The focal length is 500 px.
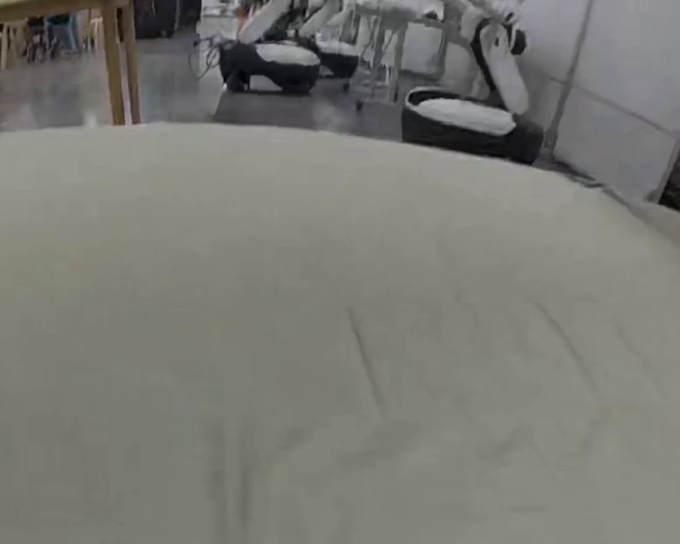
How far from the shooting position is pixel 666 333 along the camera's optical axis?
1.660 ft

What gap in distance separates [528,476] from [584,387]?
0.432 ft

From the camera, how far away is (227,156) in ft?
2.402

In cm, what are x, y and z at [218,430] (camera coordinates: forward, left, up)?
(27.1, 7.0, -9.0)

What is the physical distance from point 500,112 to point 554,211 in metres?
1.878

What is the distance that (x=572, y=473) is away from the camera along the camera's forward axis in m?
0.289

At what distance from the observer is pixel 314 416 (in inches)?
11.61

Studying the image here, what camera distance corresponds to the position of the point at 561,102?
3.223m

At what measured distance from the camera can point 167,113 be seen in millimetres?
2988

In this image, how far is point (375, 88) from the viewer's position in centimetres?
421.9

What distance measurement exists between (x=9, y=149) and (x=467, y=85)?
163.50 inches

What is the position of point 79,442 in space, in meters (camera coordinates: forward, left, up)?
(0.244, 0.148, -0.091)

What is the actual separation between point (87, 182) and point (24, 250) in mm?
189

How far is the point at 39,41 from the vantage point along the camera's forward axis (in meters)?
4.981

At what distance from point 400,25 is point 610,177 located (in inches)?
72.51

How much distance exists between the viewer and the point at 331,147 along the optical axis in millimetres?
850

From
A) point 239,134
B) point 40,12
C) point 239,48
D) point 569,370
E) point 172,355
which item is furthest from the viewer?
point 239,48

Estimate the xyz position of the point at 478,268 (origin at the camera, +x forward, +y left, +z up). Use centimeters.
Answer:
(52.5, -14.6, 0.8)

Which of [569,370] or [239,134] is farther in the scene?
[239,134]

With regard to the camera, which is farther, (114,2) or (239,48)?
(239,48)

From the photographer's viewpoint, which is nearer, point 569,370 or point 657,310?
point 569,370

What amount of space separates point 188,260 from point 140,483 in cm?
24.6

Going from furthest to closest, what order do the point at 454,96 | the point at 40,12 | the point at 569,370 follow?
the point at 454,96, the point at 40,12, the point at 569,370
